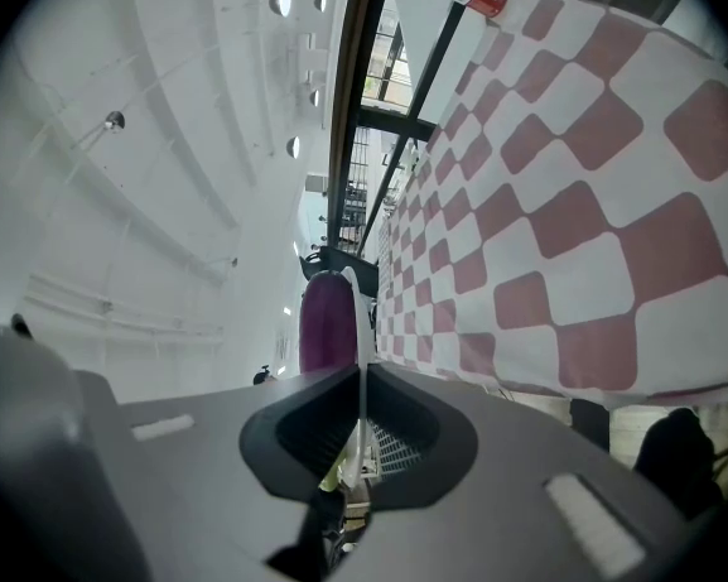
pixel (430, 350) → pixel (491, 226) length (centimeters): 31.1
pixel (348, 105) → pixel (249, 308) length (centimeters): 527.5
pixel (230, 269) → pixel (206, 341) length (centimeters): 171.4
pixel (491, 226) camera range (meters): 0.272
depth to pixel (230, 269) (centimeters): 398.9
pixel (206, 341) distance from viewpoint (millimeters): 3428
